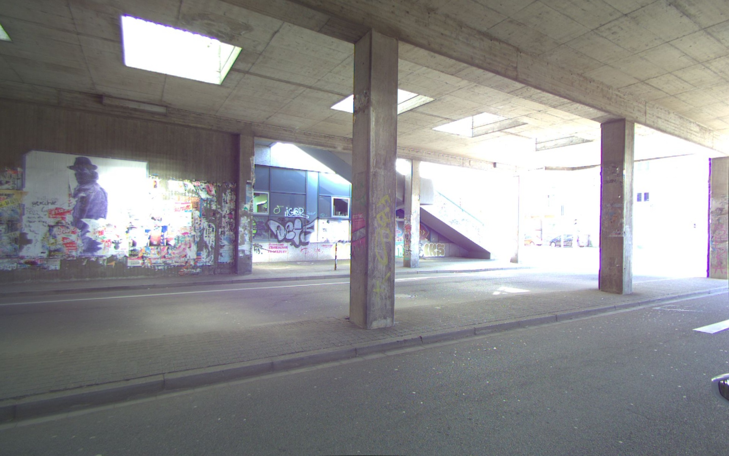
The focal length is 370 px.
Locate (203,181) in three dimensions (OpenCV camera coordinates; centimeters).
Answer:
(-519, -149, 1184)

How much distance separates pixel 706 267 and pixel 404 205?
10.9m

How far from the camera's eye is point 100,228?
10.5m

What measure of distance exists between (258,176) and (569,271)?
13179 mm

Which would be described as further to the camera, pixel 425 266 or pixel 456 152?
pixel 456 152

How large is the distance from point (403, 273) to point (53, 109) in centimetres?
1115

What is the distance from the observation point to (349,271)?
5.51 meters

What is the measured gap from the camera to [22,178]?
959 cm

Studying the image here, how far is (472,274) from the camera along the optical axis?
42.7 ft

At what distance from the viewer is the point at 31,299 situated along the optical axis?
25.2 feet

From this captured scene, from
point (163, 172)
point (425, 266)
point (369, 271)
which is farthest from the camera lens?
point (425, 266)

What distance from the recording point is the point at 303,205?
56.7 ft

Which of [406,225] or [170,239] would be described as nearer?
[170,239]

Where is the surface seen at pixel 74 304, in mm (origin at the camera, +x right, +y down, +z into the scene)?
(-5635, 1355, 7195)

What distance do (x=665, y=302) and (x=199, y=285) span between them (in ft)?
36.3

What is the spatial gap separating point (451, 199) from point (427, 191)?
5480 millimetres

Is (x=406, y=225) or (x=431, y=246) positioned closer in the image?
(x=406, y=225)

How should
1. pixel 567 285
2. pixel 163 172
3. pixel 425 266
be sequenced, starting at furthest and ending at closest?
pixel 425 266, pixel 163 172, pixel 567 285

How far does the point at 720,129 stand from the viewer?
12074mm

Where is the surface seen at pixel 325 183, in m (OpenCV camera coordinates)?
(-1.99, -2.17, 17.83)

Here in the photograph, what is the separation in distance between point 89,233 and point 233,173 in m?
4.26

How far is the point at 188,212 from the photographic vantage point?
11.6m

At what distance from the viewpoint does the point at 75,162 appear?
400 inches
